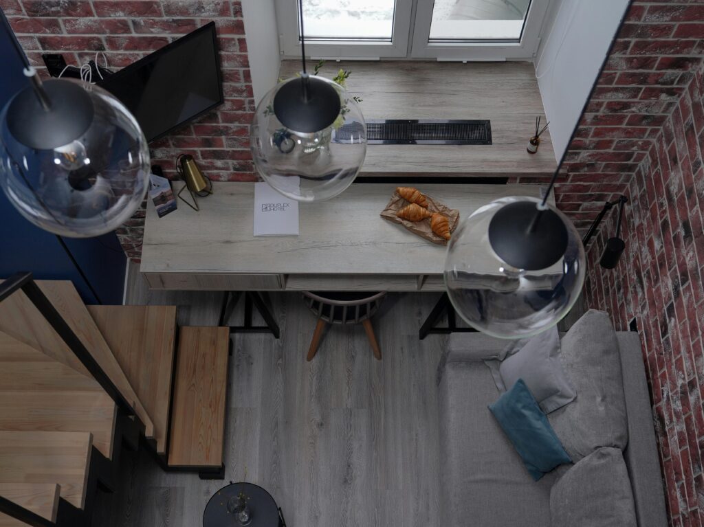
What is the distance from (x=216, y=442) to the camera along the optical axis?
10.5ft

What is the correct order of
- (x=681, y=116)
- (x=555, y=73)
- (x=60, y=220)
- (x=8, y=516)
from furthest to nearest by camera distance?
(x=555, y=73) → (x=681, y=116) → (x=8, y=516) → (x=60, y=220)

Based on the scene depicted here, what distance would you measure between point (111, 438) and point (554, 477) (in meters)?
2.00

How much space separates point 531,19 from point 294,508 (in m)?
2.94

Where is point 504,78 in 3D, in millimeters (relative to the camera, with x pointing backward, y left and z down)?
(-3557, -878, -1062)

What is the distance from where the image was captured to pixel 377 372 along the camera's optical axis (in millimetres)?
3660

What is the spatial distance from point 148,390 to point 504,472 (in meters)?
1.80

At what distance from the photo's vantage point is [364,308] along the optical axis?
11.0 ft

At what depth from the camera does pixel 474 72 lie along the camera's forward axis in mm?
3590

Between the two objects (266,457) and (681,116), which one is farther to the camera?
(266,457)

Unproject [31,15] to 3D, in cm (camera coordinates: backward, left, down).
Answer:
(-241, 125, -96)

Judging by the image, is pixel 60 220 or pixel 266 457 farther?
pixel 266 457

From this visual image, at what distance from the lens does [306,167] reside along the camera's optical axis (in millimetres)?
1258

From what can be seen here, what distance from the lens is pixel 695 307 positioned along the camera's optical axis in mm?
2549

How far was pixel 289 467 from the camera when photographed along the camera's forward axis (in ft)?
11.1

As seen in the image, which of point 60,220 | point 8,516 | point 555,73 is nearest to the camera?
point 60,220

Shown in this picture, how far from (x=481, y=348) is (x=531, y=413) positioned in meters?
0.41

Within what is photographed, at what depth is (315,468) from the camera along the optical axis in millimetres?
3398

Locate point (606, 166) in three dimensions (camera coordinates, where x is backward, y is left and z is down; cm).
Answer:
(-315, -129, -49)

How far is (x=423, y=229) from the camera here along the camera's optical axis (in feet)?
10.1

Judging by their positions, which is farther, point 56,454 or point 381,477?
point 381,477

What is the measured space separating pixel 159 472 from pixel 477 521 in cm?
171

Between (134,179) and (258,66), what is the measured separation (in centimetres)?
189
